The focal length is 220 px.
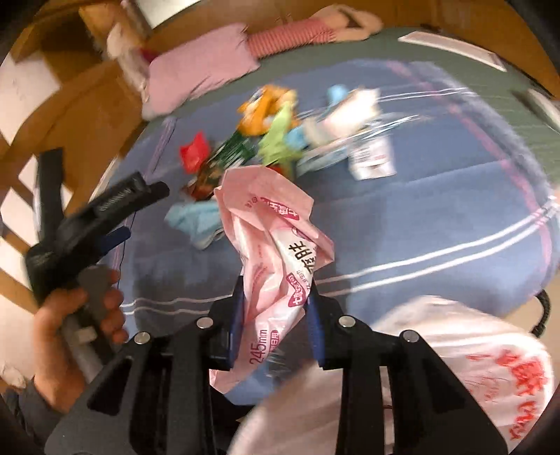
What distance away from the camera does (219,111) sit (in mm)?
505

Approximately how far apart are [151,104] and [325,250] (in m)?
0.993

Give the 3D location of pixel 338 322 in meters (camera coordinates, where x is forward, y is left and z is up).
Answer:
(0.077, -0.025, -0.038)

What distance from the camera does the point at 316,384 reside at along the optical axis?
0.119 m

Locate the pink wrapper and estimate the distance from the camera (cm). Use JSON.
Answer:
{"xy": [277, 266], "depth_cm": 10.7}

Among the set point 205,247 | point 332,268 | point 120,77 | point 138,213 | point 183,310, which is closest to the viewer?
point 332,268

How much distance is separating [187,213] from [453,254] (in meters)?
0.273

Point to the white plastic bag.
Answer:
(455, 368)

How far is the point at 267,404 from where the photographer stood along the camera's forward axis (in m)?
0.123

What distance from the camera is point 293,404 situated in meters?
0.117

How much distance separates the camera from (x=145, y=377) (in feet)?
0.152

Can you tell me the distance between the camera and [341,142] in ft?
0.694

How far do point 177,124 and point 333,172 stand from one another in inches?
22.42

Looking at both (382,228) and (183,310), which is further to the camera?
(183,310)

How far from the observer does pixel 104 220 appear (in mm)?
121

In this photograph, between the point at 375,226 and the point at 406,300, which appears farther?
the point at 375,226

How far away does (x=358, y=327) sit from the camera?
73mm

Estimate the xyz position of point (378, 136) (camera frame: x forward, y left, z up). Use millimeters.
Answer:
(216, -118, 106)

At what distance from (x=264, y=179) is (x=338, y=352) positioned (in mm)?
101
